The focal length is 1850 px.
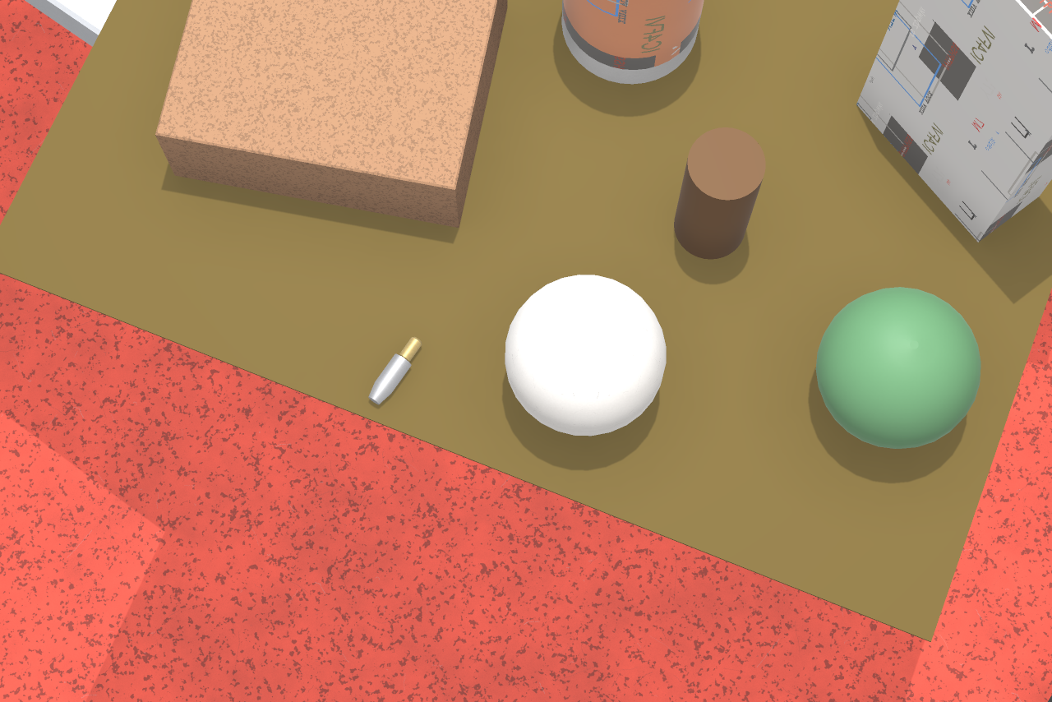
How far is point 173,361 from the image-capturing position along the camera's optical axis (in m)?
1.63

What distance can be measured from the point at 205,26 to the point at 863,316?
30.4 cm

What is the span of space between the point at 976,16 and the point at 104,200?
382 mm

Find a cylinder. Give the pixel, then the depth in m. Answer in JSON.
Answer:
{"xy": [718, 192], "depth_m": 0.744}

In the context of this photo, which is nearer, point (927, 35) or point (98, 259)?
point (927, 35)

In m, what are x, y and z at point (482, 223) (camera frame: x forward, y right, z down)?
(0.816, -0.019, -0.056)

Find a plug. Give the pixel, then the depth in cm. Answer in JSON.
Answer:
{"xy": [394, 371], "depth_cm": 78.8}

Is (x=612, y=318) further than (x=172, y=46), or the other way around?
(x=172, y=46)

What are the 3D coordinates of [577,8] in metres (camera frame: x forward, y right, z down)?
(0.794, 0.022, -0.147)

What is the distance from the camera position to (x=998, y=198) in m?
0.77

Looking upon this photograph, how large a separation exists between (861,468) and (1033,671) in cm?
84.4

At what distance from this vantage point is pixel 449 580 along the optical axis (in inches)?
61.86

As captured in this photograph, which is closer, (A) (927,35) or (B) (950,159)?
(A) (927,35)

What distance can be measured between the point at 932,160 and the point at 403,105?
230mm

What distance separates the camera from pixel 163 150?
0.79 metres

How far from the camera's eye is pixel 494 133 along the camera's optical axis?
829 millimetres

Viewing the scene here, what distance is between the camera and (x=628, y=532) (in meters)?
1.58

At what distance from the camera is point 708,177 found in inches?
29.37

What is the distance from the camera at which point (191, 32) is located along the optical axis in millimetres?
791
